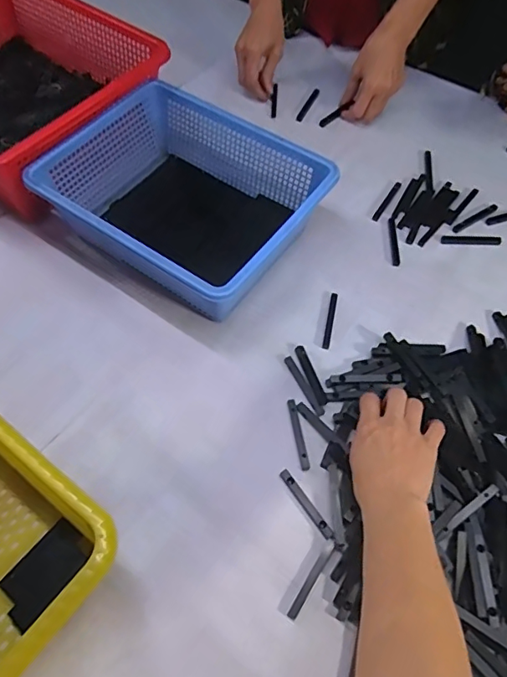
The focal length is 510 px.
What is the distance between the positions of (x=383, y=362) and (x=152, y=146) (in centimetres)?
43.1

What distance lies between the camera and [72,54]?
2.661 ft

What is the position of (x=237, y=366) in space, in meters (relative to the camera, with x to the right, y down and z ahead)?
(-0.018, 0.031, 0.566)

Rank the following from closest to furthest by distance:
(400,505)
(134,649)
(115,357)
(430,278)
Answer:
1. (400,505)
2. (134,649)
3. (115,357)
4. (430,278)

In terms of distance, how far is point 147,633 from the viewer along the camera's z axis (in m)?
0.446

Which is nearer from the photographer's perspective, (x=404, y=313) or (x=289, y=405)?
(x=289, y=405)

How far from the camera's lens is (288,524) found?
0.489m

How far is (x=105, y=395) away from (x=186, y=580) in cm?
21.0

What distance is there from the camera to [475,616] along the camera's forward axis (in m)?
0.439

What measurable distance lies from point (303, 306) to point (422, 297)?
14.8cm

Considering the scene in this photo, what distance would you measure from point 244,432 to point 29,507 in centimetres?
22.3

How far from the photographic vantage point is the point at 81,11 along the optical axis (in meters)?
0.762

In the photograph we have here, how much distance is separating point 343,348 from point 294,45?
59.1 cm

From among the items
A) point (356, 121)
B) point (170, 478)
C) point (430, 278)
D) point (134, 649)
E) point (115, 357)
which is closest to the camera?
point (134, 649)

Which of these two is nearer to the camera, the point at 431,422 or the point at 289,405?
the point at 431,422

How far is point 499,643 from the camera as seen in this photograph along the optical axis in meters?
0.429

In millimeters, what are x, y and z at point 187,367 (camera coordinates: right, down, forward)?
(-74, 33, 568)

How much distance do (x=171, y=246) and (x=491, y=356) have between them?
41.5cm

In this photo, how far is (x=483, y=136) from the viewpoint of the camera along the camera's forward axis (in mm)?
767

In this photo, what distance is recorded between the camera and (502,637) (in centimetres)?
43.0

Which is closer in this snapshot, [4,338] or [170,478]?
[170,478]

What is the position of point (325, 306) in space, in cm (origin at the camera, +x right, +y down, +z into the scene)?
(8.7, -3.9, 61.2)

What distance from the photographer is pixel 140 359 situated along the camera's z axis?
22.78 inches
